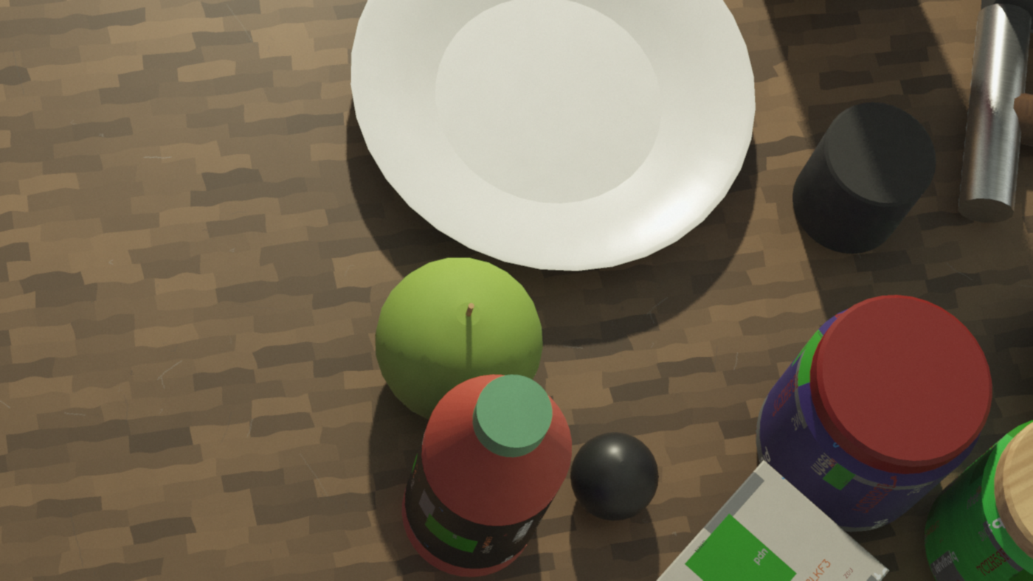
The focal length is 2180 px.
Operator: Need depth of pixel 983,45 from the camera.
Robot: 43.0 inches.
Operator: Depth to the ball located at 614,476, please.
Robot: 37.8 inches.
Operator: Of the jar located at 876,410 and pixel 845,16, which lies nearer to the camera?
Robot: The jar located at 876,410.
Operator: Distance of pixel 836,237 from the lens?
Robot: 41.2 inches.
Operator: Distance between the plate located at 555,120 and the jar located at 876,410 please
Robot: 9.2 inches.
